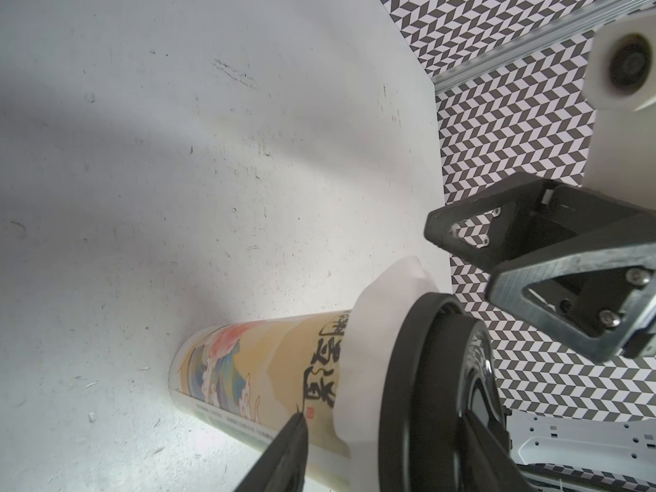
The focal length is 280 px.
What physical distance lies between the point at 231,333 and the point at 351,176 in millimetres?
281

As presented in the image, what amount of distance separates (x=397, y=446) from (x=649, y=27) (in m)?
0.186

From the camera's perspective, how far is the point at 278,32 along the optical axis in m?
0.309

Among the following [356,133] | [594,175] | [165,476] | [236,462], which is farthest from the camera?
[356,133]

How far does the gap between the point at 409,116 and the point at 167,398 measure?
62.7 cm

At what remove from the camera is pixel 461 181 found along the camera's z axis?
2.425 feet

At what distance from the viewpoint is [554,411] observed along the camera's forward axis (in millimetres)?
613

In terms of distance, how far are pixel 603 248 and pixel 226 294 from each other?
0.774ft

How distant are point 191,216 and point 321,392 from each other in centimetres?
17.1

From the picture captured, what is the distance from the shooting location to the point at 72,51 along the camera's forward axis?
0.182 metres

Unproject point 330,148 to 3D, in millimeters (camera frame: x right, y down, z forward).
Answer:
(7, -116, 361)

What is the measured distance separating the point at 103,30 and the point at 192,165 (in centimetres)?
8.1

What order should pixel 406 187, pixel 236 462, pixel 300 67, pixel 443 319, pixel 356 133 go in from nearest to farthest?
pixel 443 319, pixel 236 462, pixel 300 67, pixel 356 133, pixel 406 187

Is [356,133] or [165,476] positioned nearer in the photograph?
[165,476]

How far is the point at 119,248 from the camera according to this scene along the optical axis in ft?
0.607

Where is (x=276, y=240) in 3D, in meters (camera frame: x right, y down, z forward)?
(-0.047, -0.004, 0.277)

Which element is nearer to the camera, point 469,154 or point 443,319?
point 443,319

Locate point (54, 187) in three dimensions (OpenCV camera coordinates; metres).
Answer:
(-0.143, -0.029, 0.168)

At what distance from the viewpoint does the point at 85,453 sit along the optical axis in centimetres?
16.3

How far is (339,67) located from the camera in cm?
39.6

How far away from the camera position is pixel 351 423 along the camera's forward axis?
0.085m

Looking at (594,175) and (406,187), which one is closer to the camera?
(594,175)

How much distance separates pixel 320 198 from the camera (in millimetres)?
334
